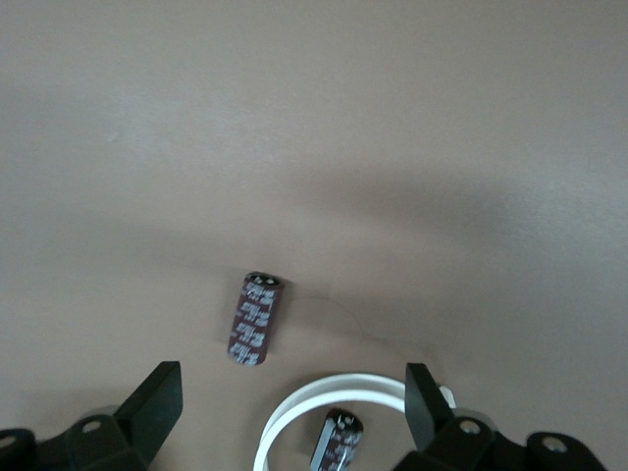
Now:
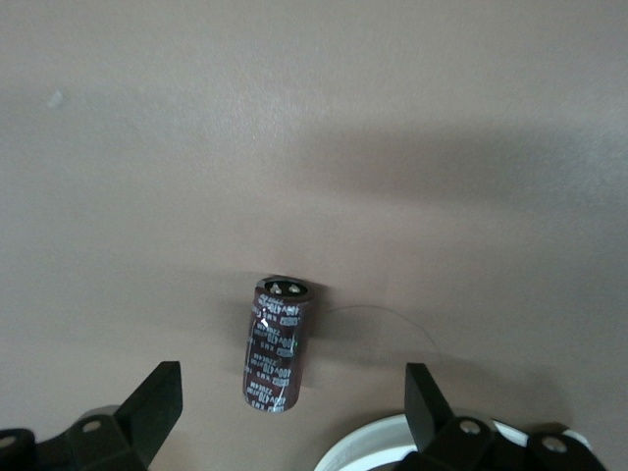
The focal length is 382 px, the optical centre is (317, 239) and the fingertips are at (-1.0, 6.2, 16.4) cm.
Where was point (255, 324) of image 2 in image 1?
[242, 302]
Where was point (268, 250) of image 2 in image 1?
[253, 254]
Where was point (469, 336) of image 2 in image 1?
[383, 321]
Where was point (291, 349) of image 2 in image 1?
[266, 321]
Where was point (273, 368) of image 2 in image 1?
[252, 333]
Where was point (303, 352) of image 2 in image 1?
[273, 324]
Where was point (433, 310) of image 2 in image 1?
[361, 302]
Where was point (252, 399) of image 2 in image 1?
[235, 355]
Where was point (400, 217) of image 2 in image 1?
[353, 235]
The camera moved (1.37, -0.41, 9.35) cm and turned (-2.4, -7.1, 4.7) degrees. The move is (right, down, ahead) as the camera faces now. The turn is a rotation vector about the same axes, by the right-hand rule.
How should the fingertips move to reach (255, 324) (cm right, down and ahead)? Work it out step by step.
In image 1: (242, 302)
Lens distortion: small
With the camera's turn undone = (242, 302) rotated by (2.4, 7.1, -4.7) degrees = (295, 289)
Shift in x = 295 - 255 = 40 px
Pixels from centre = 295 - 317 = -22 px
Depth = (focal length * move right - pixels from centre * move ahead) / shift = (382 * 1.37 - (-22) * 9.35) / 40 = (523.34 - (-205.7)) / 40 = 729.04 / 40 = 18.2 cm
Right of the camera = (x - centre x) * depth / focal length = (255 - 317) * 18.2 / 382 = -3.0 cm
Down from the camera = (y - centre y) * depth / focal length = (324 - 239) * 18.2 / 382 = 4.0 cm
From the fingertips = (right, down, depth) - fingertips = (-3.0, 4.0, 18.2) - (-1.0, 6.2, 16.4) = (-2.0, -2.2, 1.8) cm
Between the fingers? no
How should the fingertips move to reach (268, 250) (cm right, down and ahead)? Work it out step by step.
In image 1: (253, 254)
Lens distortion: small
With the camera's turn undone = (253, 254) rotated by (2.4, 7.1, -4.7) degrees = (302, 241)
Shift in x = 302 - 268 = 34 px
Pixels from centre = 302 - 317 = -15 px
Depth = (focal length * move right - pixels from centre * move ahead) / shift = (382 * 1.37 - (-15) * 9.35) / 34 = (523.34 - (-140.25)) / 34 = 663.59 / 34 = 19.5 cm
Right of the camera = (x - centre x) * depth / focal length = (268 - 317) * 19.5 / 382 = -2.5 cm
Down from the camera = (y - centre y) * depth / focal length = (250 - 239) * 19.5 / 382 = 0.6 cm
From the fingertips = (right, down, depth) - fingertips = (-2.5, 0.6, 19.5) - (-1.0, 6.2, 16.4) = (-1.5, -5.6, 3.1) cm
Between the fingers? no
